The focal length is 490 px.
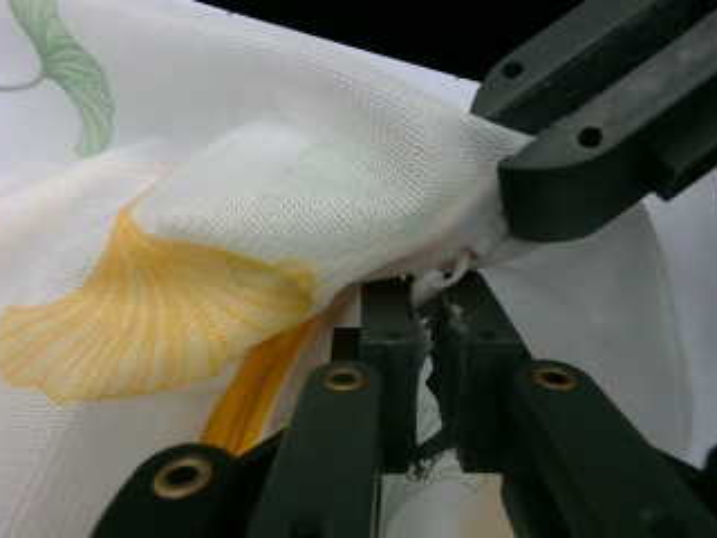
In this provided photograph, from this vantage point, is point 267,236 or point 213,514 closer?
point 213,514

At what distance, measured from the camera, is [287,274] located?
3.49 inches

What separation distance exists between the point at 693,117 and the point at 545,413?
81 mm

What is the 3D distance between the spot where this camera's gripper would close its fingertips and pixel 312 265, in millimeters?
35

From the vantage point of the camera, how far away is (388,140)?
0.084 meters

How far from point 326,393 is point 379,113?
4.7 cm

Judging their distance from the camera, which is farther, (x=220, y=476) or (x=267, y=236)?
(x=267, y=236)

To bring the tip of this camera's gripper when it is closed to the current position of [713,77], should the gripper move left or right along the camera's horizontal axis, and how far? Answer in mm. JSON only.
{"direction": "right", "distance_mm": 60}

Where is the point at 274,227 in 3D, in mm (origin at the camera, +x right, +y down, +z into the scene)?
(-14, -7, 85)

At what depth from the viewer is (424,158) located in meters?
0.083

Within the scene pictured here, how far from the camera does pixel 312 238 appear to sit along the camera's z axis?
8.5cm

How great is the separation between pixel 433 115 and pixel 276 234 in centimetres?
3.3

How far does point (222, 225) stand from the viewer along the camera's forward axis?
0.086 meters

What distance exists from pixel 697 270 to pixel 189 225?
20.4 centimetres

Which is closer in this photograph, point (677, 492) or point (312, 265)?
point (677, 492)

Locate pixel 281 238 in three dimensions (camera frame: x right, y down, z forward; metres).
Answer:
(-0.013, -0.005, 0.085)

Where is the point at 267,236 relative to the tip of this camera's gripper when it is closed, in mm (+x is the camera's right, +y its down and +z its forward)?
(-30, -13, -28)

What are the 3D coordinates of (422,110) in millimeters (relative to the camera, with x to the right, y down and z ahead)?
(11, -26, 81)

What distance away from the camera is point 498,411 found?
0.243 ft

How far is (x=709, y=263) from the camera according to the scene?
0.200 metres

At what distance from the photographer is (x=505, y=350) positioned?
7.4 centimetres

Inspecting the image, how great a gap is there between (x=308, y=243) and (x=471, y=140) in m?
0.033

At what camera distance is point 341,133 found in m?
0.089
